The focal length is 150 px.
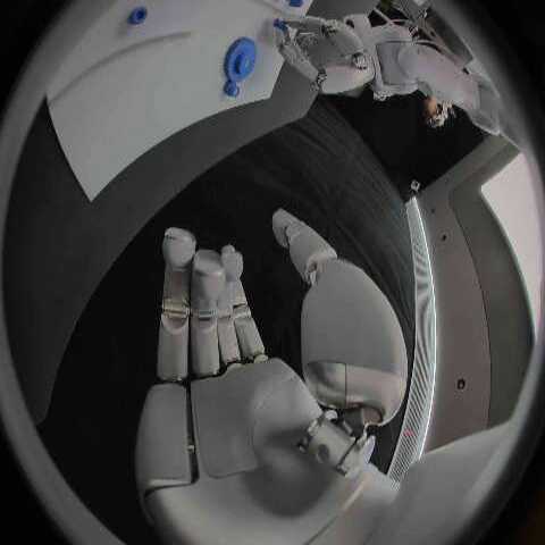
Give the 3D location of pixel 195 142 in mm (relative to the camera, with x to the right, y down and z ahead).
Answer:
(-129, -185, 218)

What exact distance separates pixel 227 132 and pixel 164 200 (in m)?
0.179

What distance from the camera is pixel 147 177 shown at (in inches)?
6.67

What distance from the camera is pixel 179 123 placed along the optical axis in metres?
0.157

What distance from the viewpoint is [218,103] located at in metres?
0.192

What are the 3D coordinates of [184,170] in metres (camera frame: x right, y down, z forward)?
(-0.159, -0.154, 0.242)

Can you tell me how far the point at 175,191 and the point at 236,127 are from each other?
183 mm

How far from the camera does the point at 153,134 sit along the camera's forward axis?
0.132 metres

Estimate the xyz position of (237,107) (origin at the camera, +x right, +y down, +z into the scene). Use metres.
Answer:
(-0.061, -0.267, 0.239)

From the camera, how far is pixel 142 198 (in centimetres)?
18.5

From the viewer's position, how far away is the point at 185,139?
19.1 centimetres

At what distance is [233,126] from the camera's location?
0.913ft

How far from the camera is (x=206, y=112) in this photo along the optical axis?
0.609ft

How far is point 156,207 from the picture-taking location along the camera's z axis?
9.04 inches
